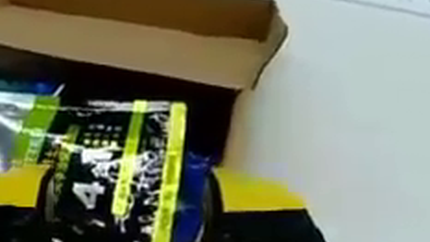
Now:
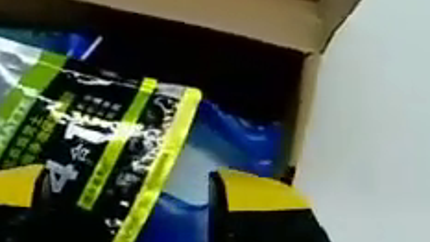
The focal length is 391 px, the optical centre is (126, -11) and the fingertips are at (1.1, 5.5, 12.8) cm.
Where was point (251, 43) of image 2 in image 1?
[190, 84]
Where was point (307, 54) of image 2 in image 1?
[238, 91]
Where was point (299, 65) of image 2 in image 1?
[233, 101]
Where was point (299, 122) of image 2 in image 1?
[231, 154]
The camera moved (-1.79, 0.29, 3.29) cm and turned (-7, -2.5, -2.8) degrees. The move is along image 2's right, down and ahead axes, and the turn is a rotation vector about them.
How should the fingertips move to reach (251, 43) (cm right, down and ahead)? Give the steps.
Match in image 1: (190, 84)
Lens distortion: too large to triangulate
Depth ~ 18.0 cm
Right of the camera ~ 6.0 cm
Down from the camera ~ 2.6 cm
From the fingertips = (right, down, depth) - fingertips = (6.0, 2.6, 18.0) - (1.1, 5.5, 12.8) = (4.9, -2.9, 5.2) cm
Would the fingertips close on that exact spot? no
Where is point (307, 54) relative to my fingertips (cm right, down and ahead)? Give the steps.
Match in image 1: (238, 91)
Lens distortion: too large to triangulate
Depth ~ 16.6 cm
Right of the camera ~ 8.4 cm
Down from the camera ~ 3.0 cm
From the fingertips = (right, down, depth) - fingertips = (8.4, 3.0, 16.6) - (1.1, 5.5, 12.8) = (7.3, -2.5, 3.8) cm
Would the fingertips close on that exact spot? no
